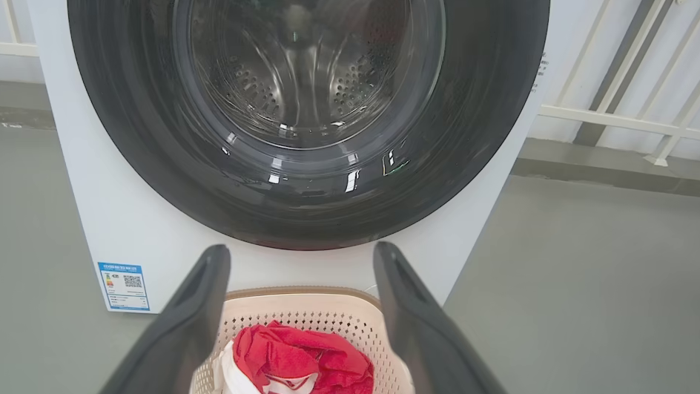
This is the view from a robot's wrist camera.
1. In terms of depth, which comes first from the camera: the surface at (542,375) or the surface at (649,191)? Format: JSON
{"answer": "surface at (542,375)"}
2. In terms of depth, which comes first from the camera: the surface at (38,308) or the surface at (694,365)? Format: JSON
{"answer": "surface at (38,308)"}
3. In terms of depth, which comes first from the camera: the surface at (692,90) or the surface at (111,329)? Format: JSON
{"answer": "surface at (111,329)"}
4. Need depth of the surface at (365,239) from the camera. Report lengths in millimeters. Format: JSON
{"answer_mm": 529}
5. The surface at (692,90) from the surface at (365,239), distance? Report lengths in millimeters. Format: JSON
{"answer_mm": 1679}
